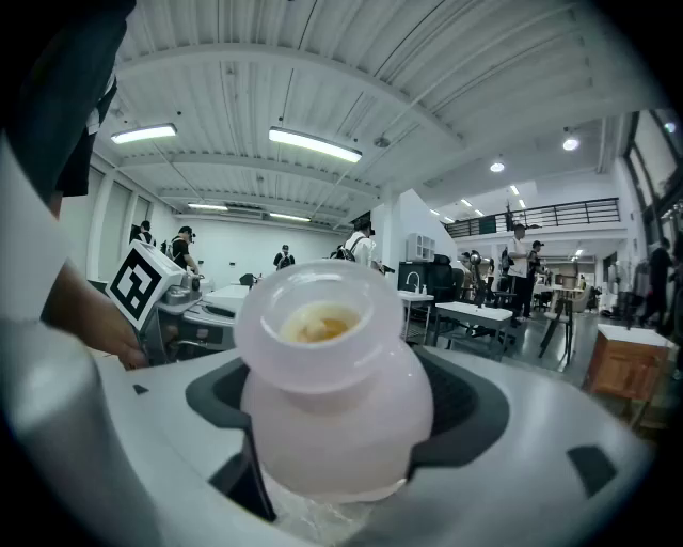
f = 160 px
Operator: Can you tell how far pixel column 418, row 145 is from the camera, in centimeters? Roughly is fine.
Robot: Pixel column 418, row 145 lies at roughly 181 cm from the camera.
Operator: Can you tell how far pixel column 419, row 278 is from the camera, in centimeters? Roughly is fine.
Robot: Pixel column 419, row 278 lies at roughly 249 cm from the camera.
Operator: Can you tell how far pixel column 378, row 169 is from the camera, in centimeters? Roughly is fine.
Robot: Pixel column 378, row 169 lies at roughly 257 cm from the camera.
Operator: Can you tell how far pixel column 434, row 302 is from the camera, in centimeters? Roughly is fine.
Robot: Pixel column 434, row 302 lies at roughly 210 cm from the camera.
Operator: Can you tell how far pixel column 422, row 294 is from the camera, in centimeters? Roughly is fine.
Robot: Pixel column 422, row 294 lies at roughly 219 cm from the camera.
